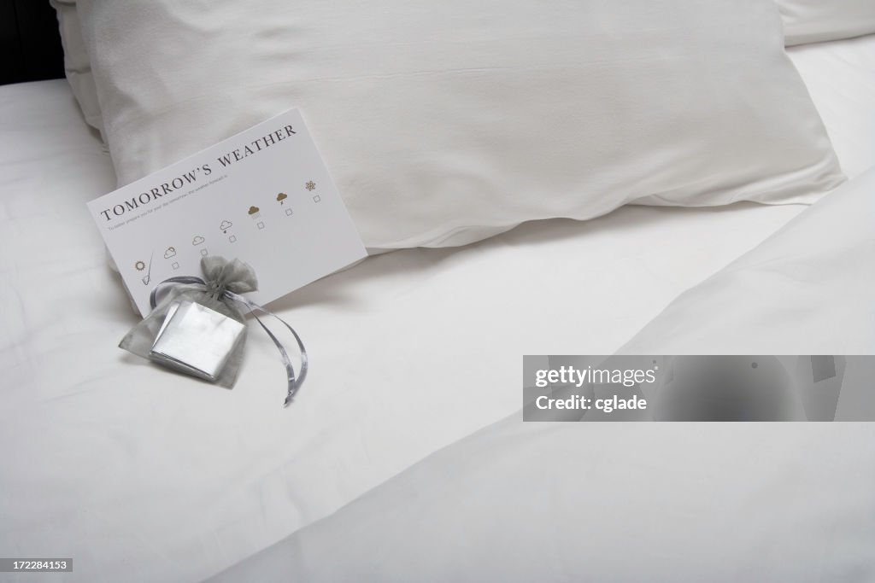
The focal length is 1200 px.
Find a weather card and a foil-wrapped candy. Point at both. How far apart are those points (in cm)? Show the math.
Weather card: pixel (231, 214), depth ≈ 74.3 cm
Foil-wrapped candy: pixel (196, 340), depth ≈ 71.7 cm
Offset in the image plane ≈ 7.9 cm
Depth offset = 74.3 - 71.7 = 2.6 cm
Distance = √(offset in the image plane² + depth offset²) = √(7.9² + 2.6²) = 8.3 cm
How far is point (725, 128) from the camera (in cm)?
80.9
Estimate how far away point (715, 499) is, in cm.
55.7
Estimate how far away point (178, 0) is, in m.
0.736
